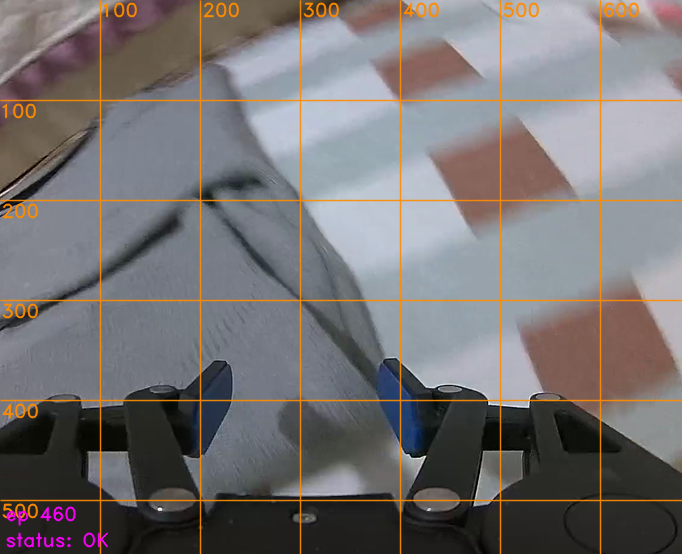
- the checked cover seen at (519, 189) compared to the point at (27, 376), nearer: The checked cover seen at (519, 189)
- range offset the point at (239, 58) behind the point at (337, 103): 11.9cm
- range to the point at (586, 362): 17.6cm
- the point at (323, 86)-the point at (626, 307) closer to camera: The point at (626, 307)
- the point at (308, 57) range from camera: 40.1cm
